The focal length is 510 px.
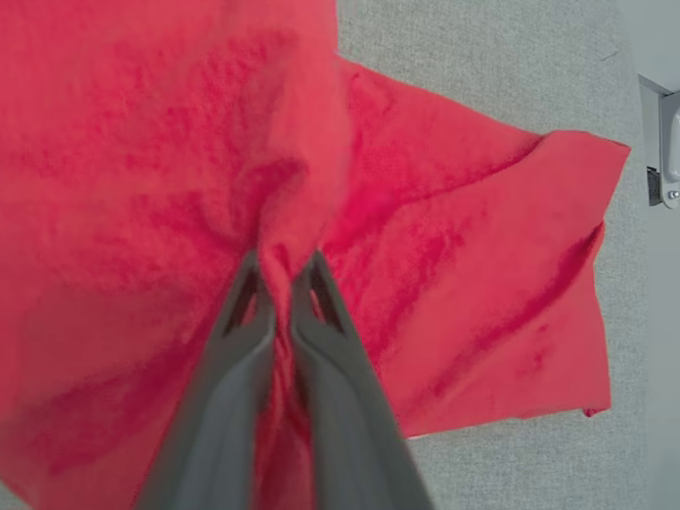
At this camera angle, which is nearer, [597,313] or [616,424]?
[597,313]

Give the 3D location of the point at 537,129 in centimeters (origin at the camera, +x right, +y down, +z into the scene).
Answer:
(11.5, -7.4, 31.2)

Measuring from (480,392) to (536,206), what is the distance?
0.09m

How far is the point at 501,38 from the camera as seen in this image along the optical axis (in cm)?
31.1

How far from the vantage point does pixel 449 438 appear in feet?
0.85

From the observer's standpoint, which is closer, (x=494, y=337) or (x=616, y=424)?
(x=494, y=337)

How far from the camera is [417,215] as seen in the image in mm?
227

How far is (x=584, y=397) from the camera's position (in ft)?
0.89

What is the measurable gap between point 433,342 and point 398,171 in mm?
75

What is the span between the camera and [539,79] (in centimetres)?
32.2

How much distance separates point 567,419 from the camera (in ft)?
0.99

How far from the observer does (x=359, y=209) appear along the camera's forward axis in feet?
0.72

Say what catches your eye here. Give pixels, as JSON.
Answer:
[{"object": "garment", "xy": [59, 160]}]

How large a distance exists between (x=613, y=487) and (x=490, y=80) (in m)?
0.24

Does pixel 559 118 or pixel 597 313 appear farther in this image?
pixel 559 118

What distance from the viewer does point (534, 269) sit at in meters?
0.25

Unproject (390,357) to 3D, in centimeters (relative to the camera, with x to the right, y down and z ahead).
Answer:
(2.0, 4.2, 21.5)
